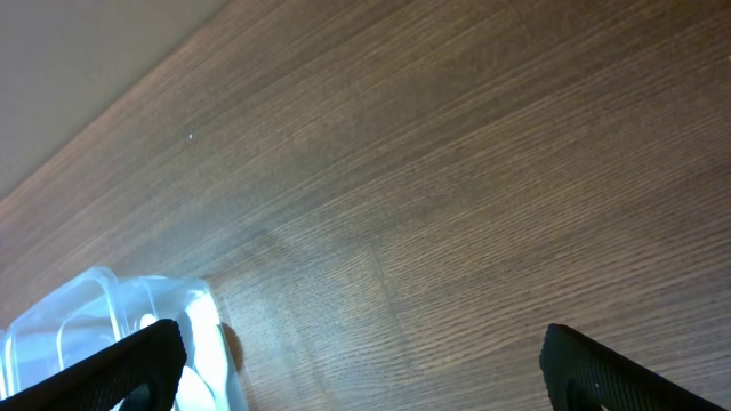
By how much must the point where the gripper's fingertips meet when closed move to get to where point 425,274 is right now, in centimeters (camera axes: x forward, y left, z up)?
(17.0, -4.5, -1.5)

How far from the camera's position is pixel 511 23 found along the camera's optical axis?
263 mm

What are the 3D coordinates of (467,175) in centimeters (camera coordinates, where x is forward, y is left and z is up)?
(26.2, -7.5, 2.0)

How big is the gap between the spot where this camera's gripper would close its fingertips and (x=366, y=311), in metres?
0.189

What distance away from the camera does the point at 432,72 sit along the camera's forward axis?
11.10 inches

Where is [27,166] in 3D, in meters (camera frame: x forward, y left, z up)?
(0.476, 0.434, 0.049)

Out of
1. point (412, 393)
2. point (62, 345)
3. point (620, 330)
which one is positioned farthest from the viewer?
point (62, 345)

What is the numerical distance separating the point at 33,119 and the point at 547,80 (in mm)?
526

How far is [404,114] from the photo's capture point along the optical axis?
0.286 m

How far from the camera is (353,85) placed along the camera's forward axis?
307mm

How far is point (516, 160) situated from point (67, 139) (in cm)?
51.7

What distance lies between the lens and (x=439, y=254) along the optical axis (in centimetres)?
26.3

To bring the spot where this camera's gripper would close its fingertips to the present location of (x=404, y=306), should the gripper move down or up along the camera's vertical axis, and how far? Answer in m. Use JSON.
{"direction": "down", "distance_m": 0.039}

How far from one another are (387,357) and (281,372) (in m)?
0.094

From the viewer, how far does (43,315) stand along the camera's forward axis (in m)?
0.286

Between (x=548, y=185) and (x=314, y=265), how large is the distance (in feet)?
0.596

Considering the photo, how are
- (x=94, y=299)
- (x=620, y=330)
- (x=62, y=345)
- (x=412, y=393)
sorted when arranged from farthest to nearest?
(x=62, y=345) → (x=94, y=299) → (x=412, y=393) → (x=620, y=330)

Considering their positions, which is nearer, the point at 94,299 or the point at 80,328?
the point at 94,299

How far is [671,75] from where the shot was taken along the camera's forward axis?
22.2 centimetres

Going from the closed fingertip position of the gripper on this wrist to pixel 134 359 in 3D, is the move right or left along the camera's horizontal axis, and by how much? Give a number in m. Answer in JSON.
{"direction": "left", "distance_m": 0.046}

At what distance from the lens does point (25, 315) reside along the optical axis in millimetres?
285

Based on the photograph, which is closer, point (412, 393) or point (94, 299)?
point (412, 393)

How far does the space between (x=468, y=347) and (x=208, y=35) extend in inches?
15.00

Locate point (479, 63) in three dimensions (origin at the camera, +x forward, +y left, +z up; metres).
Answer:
(0.269, -0.085, 0.103)

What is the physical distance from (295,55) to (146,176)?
0.208 meters

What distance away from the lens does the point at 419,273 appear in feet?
0.873

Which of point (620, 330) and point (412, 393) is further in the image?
point (412, 393)
